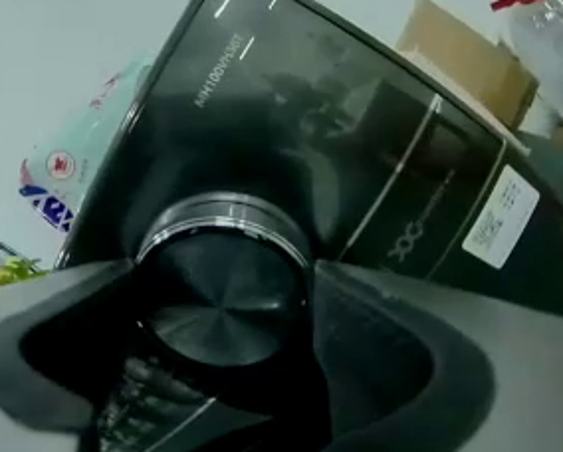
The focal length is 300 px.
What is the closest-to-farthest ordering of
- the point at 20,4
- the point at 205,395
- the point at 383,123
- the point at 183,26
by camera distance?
the point at 183,26, the point at 383,123, the point at 205,395, the point at 20,4

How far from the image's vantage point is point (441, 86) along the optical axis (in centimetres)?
10.3

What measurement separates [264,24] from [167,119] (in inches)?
1.94

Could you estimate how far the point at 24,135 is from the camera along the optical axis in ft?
2.52

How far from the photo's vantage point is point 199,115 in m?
0.10

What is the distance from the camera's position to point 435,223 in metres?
0.12

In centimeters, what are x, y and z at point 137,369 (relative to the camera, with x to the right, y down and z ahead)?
(-6.6, 7.4, 14.0)

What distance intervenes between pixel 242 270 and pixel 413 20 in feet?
3.03

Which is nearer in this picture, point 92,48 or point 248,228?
point 248,228

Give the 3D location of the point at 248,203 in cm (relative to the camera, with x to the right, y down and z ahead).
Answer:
(-1.1, -0.8, 10.6)

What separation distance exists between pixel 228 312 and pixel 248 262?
19mm

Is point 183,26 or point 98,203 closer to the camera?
point 183,26

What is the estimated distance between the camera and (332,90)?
9.9cm

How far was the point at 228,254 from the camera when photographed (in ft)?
0.31

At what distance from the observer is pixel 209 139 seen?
0.10 m

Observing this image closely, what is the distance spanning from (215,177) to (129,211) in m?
0.04

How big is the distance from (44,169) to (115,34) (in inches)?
29.56

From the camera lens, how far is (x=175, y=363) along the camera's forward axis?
14.0cm

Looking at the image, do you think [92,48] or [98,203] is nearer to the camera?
[98,203]

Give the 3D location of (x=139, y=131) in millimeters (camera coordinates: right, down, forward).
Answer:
(-51, -32, 97)

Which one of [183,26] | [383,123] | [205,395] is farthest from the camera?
[205,395]

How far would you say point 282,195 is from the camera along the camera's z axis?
11.1 cm

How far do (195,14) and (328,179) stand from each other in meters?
0.08
